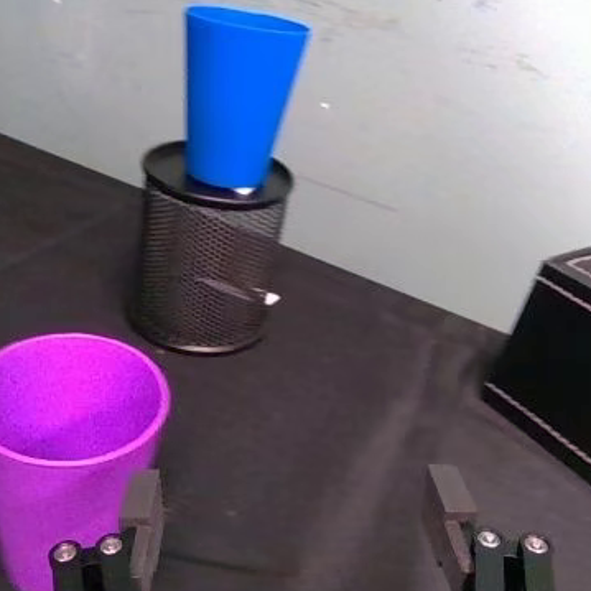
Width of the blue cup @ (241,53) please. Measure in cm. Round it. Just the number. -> 5
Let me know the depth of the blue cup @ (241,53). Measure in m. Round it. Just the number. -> 0.30
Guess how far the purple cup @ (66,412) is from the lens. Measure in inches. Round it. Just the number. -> 10
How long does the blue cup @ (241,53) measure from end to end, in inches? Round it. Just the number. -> 4
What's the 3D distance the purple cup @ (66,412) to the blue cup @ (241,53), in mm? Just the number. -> 176
